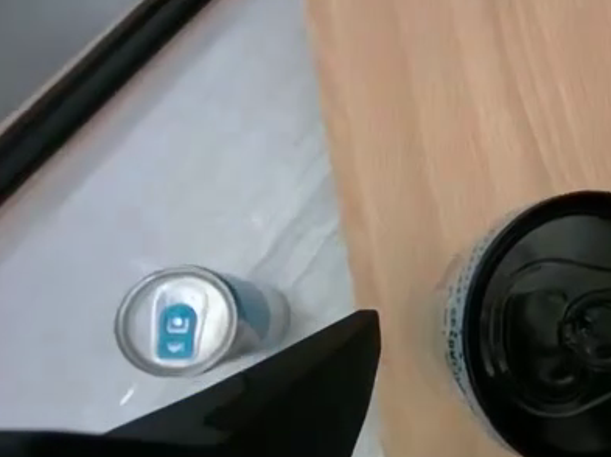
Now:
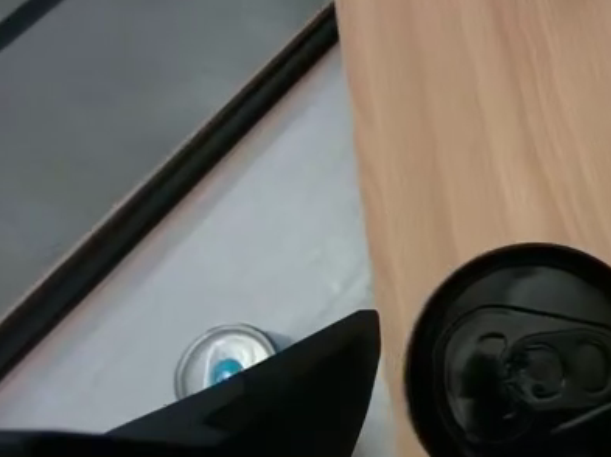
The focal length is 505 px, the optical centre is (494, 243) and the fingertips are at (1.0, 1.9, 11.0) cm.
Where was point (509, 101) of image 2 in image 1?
[487, 28]
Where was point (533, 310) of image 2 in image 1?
[590, 264]
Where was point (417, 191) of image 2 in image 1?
[388, 125]
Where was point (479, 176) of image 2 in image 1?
[456, 110]
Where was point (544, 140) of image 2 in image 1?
[525, 74]
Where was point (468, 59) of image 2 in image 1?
out of view
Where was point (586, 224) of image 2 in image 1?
[568, 167]
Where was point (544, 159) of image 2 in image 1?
[525, 94]
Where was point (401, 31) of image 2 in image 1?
out of view
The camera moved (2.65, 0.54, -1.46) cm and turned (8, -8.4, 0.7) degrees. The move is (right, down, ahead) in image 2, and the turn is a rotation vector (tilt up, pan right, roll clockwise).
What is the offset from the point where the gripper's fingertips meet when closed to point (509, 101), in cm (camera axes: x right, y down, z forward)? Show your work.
In image 1: (487, 28)
Lens distortion: small
With the camera's turn undone = (487, 28) rotated by (-8, 8.4, -0.7) degrees = (558, 105)
Disparity in x = 558 - 509 = 49 px
Pixels from centre = 558 - 494 = 64 px
Depth = (focal length × move right - pixels from centre × move ahead) / disparity = (505 × 2.65 - 64 × (-1.46)) / 49 = (1338.25 - (-93.44)) / 49 = 1431.69 / 49 = 29.2 cm
Right of the camera = (x - centre x) × depth / focal length = (509 - 494) × 29.2 / 505 = 0.9 cm
Down from the camera = (y - centre y) × depth / focal length = (101 - 243) × 29.2 / 505 = -8.2 cm
From the fingertips = (right, down, depth) - fingertips = (0.9, -8.2, 29.2) - (1.0, 1.9, 11.0) = (-0.1, -10.1, 18.2) cm
If I closed now, would that point be between the fingertips? no
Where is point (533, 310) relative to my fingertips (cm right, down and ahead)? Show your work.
In image 1: (590, 264)
Lens distortion: small
With the camera's turn undone = (590, 264) rotated by (-8, 8.4, -0.7) degrees = (673, 336)
Disparity in x = 673 - 533 = 140 px
Pixels from centre = 673 - 494 = 179 px
Depth = (focal length × move right - pixels from centre × move ahead) / disparity = (505 × 2.65 - 179 × (-1.46)) / 140 = (1338.25 - (-261.34)) / 140 = 1599.59 / 140 = 11.4 cm
Right of the camera = (x - centre x) × depth / focal length = (533 - 494) × 11.4 / 505 = 0.9 cm
Down from the camera = (y - centre y) × depth / focal length = (310 - 243) × 11.4 / 505 = 1.5 cm
From the fingertips = (right, down, depth) - fingertips = (0.9, 1.5, 11.4) - (1.0, 1.9, 11.0) = (-0.1, -0.4, 0.4) cm
If I closed now, would that point be between the fingertips? maybe
